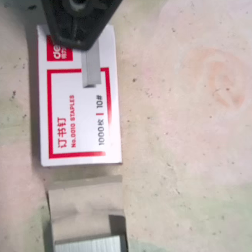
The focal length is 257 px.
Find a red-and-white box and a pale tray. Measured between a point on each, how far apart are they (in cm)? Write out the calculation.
Red-and-white box: pixel (79, 121), depth ≈ 9.6 cm
Pale tray: pixel (85, 201), depth ≈ 9.3 cm
Offset in the image plane ≈ 2.7 cm
Depth offset = 9.6 - 9.3 = 0.3 cm
Straight-line distance = √(offset in the image plane² + depth offset²) = √(2.7² + 0.3²) = 2.7 cm
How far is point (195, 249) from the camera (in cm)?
10.4
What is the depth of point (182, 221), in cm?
10.5
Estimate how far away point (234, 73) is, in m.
0.115
